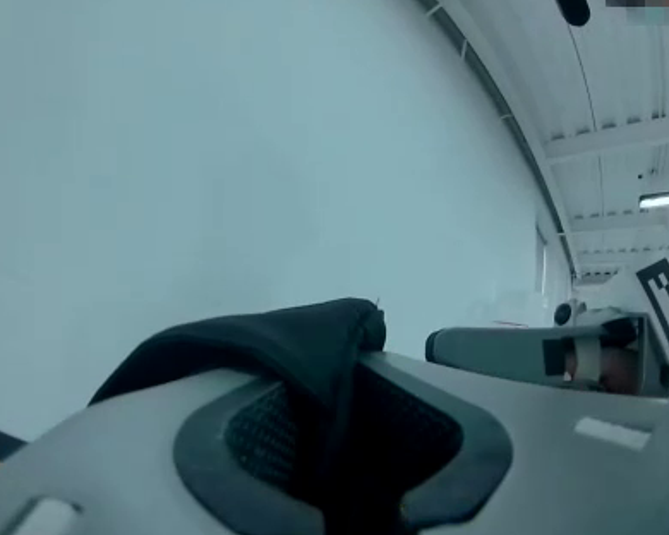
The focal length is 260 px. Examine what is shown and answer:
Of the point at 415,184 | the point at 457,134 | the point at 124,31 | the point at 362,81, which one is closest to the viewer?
the point at 124,31

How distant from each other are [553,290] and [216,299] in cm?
431.3

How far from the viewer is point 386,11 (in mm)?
810

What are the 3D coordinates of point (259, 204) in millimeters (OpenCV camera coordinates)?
(-166, -136, 547)

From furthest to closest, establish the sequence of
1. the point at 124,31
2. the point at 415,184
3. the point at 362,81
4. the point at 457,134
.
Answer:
1. the point at 457,134
2. the point at 415,184
3. the point at 362,81
4. the point at 124,31

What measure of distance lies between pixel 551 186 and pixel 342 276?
2.824m

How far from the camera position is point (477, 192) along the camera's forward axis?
123.3 centimetres

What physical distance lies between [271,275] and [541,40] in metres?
2.086

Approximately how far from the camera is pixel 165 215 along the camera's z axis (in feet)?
1.417

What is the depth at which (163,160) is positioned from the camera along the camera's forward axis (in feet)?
1.373

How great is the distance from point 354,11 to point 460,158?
0.823 m

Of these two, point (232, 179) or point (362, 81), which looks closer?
point (232, 179)

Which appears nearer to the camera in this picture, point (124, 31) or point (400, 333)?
point (124, 31)

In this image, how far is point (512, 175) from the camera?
1.664 metres

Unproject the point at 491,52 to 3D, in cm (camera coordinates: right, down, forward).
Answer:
(96.8, -126.4, 109.1)

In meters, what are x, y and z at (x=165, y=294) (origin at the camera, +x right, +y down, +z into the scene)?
(-0.315, 0.058, 0.440)

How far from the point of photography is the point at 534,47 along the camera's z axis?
3.467 ft

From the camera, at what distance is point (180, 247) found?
0.454 m

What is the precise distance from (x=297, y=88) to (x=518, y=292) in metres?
1.274

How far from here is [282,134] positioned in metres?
0.568

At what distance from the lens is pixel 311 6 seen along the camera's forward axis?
1.924 feet

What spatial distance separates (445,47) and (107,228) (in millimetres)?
1778

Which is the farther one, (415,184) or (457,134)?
(457,134)
